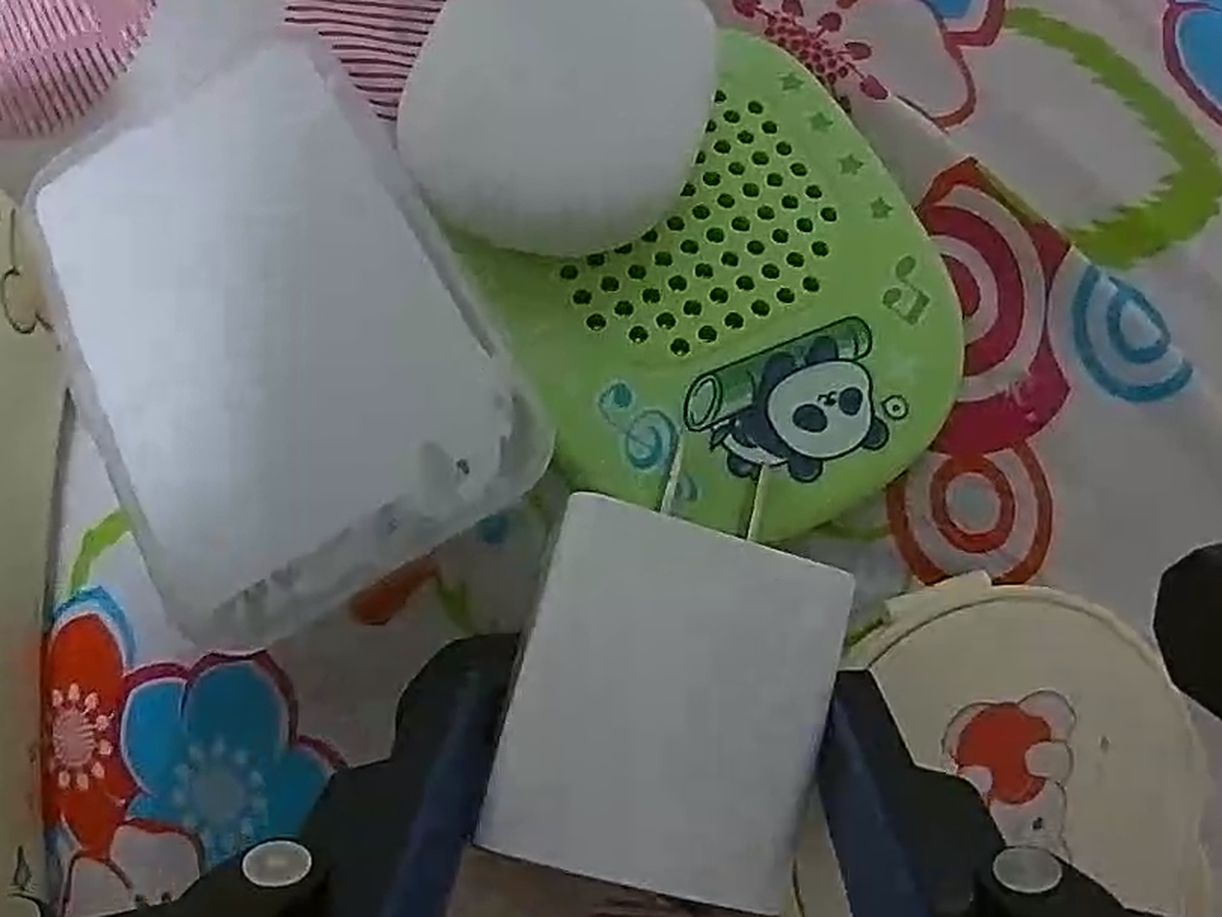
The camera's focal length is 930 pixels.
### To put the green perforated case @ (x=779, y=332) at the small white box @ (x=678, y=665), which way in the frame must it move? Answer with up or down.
down

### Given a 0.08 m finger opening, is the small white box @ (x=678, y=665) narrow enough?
yes

